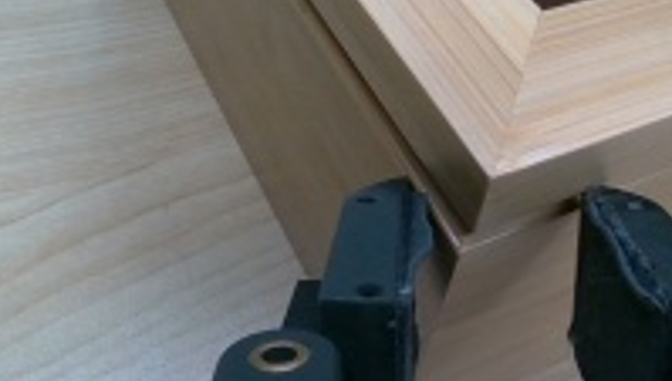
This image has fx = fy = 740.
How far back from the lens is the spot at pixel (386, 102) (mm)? 101
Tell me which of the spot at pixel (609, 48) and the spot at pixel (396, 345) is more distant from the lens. spot at pixel (609, 48)
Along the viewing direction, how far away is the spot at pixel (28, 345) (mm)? 164
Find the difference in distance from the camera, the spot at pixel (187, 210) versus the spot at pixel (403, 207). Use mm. 96
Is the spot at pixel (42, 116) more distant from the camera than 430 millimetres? No
